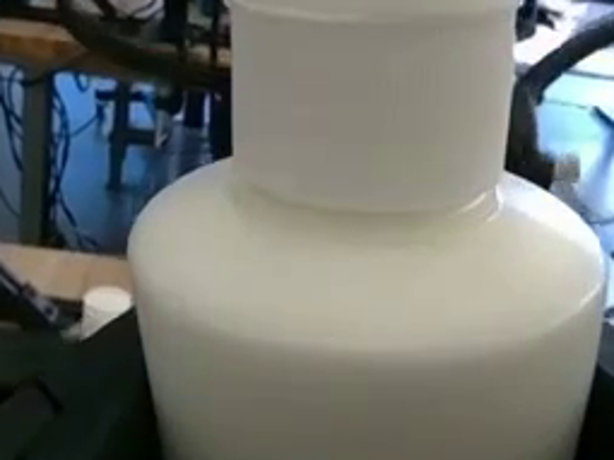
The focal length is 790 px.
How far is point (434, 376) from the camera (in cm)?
6.0
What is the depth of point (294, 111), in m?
0.064
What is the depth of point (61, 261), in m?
0.801
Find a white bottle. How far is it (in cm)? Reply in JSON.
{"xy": [369, 275], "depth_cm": 6.3}
